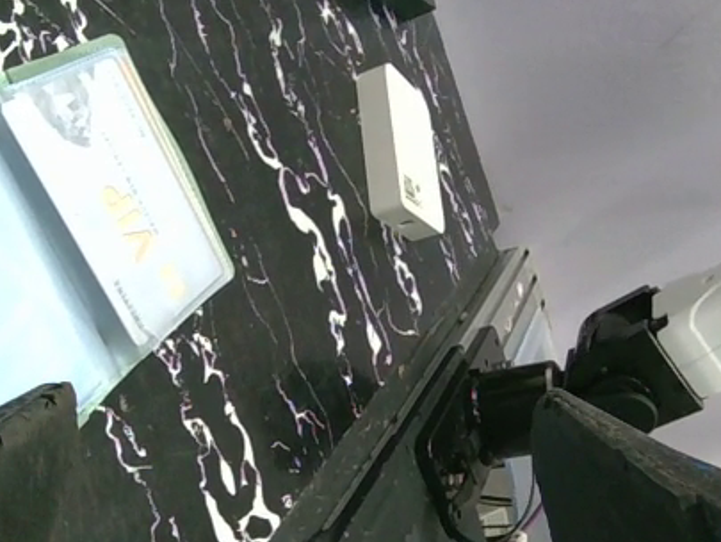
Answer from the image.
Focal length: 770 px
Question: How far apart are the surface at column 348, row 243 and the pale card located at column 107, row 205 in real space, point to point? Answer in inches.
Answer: roughly 8.3 in

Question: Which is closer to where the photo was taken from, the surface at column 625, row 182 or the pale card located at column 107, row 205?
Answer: The closer one is the pale card located at column 107, row 205.

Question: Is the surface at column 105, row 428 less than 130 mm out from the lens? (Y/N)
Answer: N

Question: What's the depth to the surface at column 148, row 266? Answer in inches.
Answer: 10.1 in from the camera.

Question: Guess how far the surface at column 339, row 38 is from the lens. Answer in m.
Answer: Maybe 0.505 m.

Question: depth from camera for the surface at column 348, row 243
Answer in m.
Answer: Somewhere near 0.444 m.

